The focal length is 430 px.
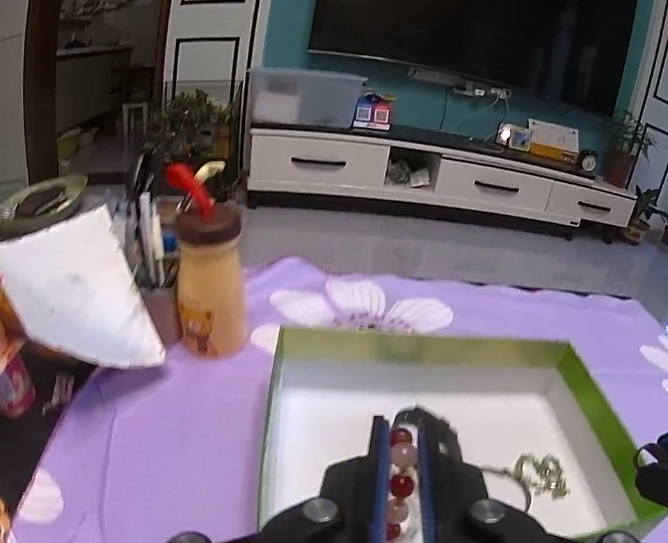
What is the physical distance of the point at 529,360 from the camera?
374mm

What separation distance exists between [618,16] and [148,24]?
11.774 feet

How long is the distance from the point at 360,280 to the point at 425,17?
5.700ft

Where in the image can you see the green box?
[280, 379]

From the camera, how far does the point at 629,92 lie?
6.244 feet

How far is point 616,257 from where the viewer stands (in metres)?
2.011

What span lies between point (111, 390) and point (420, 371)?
29.5cm

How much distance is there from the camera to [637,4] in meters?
1.613

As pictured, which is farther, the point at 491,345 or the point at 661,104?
the point at 661,104

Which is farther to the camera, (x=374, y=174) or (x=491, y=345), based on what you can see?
(x=374, y=174)

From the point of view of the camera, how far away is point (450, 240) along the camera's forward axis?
73.06 inches

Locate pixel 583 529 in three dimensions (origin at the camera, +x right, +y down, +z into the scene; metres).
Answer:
(0.196, 0.206, 0.254)

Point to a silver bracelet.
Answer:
(541,473)

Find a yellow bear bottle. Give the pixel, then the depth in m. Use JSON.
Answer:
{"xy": [210, 288], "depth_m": 0.385}

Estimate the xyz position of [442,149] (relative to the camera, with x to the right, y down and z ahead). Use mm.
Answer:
(465, -553, 1812)

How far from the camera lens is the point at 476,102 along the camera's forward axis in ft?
6.584

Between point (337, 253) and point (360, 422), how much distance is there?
130.4 centimetres

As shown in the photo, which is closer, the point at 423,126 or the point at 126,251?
the point at 126,251

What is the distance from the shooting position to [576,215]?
1.988 meters

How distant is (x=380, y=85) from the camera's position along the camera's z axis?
77.50 inches
